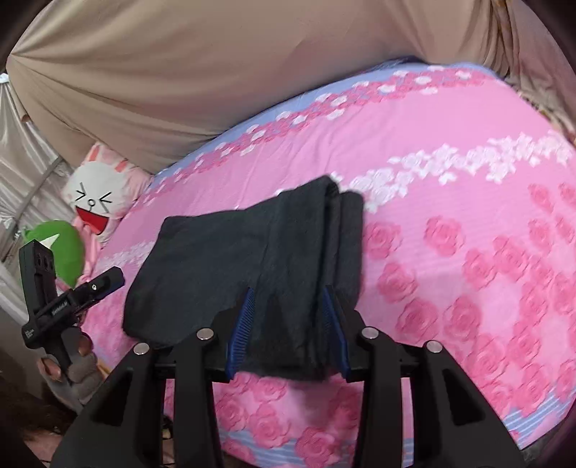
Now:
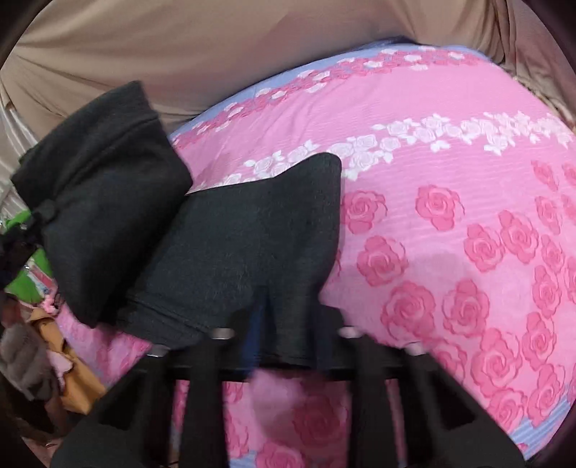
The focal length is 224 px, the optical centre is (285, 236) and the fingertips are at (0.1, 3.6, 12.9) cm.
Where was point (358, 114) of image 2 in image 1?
[376, 145]
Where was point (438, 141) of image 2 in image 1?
[446, 174]
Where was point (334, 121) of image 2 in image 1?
[355, 153]
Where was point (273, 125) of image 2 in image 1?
[298, 153]
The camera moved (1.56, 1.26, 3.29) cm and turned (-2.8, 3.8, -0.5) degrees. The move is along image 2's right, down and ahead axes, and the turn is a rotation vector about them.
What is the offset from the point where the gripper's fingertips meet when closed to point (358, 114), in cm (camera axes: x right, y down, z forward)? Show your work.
In image 1: (376, 145)
Lens distortion: too large to triangulate
Estimated depth ≈ 21.4 cm
Right of the camera ≈ 8.1 cm
Down from the camera ≈ -13.7 cm
Offset = (right, down, depth) − fingertips = (8.1, -13.7, 21.4) − (0.1, 3.6, 12.9) = (8.0, -17.3, 8.5) cm
Would the fingertips close on that exact spot? no
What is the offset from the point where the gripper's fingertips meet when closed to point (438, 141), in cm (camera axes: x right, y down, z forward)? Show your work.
In image 1: (446, 174)
Lens distortion: too large to triangulate
Estimated depth ≈ 14.8 cm
Right of the camera ≈ 13.3 cm
Down from the camera ≈ -8.3 cm
Offset = (right, down, depth) − fingertips = (13.3, -8.3, 14.8) − (0.1, 3.6, 12.9) = (13.2, -11.9, 1.9) cm
Would the fingertips close on that exact spot? no
